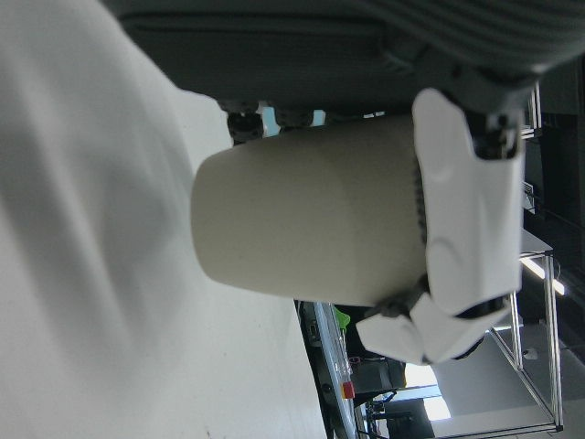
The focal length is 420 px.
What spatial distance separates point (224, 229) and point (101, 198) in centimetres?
6.2

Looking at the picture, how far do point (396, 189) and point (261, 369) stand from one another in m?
0.27

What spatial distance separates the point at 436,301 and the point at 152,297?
13.7 cm

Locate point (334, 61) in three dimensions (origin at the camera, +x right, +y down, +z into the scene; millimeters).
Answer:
(8, -30, 80)

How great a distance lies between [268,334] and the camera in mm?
379

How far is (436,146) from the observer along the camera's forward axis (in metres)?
0.08

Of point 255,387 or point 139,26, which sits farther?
point 255,387

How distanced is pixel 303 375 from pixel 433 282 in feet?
1.49

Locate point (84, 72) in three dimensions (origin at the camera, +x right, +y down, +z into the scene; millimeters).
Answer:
(-84, -59, 170)

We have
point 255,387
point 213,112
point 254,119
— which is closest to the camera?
point 254,119

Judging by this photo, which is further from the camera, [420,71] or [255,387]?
[255,387]

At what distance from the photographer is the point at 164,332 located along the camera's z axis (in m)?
0.20

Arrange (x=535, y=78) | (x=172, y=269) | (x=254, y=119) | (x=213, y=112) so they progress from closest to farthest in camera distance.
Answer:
(x=535, y=78) → (x=254, y=119) → (x=172, y=269) → (x=213, y=112)

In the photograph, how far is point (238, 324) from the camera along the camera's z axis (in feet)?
0.98

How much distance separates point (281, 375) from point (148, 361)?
0.791 feet

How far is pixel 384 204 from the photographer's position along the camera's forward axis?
10.9 centimetres

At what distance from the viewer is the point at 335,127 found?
127 millimetres

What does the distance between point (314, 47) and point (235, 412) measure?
244 mm

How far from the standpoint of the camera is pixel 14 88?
130mm

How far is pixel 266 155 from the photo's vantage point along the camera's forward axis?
133 millimetres

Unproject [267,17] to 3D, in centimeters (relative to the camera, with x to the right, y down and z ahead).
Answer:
(-0.5, -3.4, 7.3)

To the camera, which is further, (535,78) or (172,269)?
(172,269)

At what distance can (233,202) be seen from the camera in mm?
133
